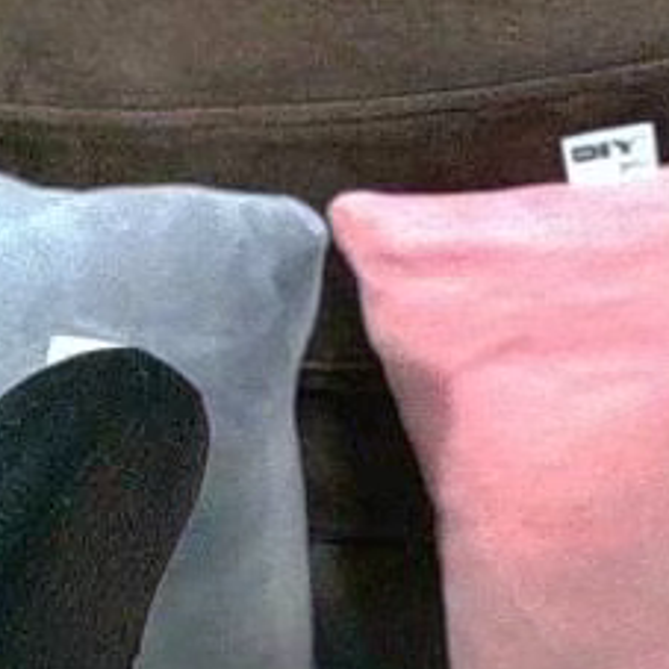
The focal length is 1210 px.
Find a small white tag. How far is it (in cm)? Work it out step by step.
Location: (611, 154)
Endpoints: (563, 164), (657, 148)
Apparent size = sqrt((657 - 563)^2 + (164 - 148)^2) = 95 px
Real size: about 3.0 cm
Depth = focal length * real size / apparent size = 1210 * 3.0 / 95 = 38.2 cm
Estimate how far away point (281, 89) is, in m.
0.368
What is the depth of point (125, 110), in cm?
38.6
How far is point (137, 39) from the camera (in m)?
0.378
